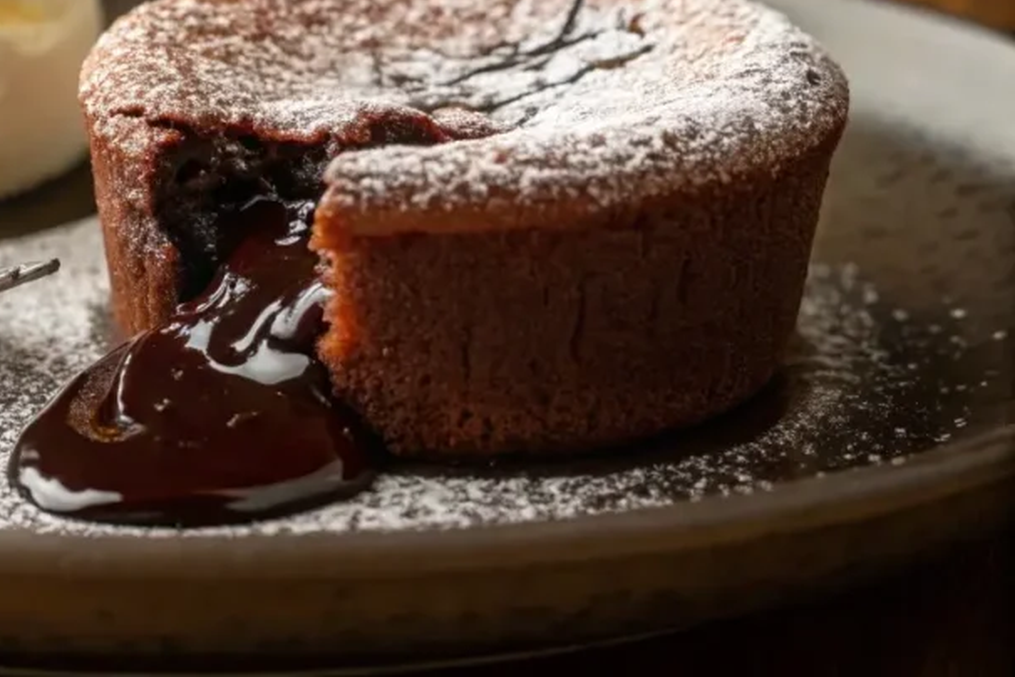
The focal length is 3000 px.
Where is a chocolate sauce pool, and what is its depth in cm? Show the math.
Pixel: (208, 401)
Opposite edges: (51, 511), (324, 299)
Size in pixels = √((324 - 51)² + (511 - 299)²) = 346 px
True size ≈ 3.4 cm
Depth = focal length · true size / size in pixels = 3000 · 3.4 / 346 = 29.5 cm
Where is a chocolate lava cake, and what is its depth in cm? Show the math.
Pixel: (483, 183)
Opposite edges: (86, 116), (811, 240)
Size in pixels = √((811 - 86)² + (240 - 116)²) = 736 px
True size ≈ 7.5 cm
Depth = focal length · true size / size in pixels = 3000 · 7.5 / 736 = 30.6 cm
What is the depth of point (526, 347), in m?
0.296
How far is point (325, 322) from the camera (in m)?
0.300
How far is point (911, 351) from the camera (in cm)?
31.9
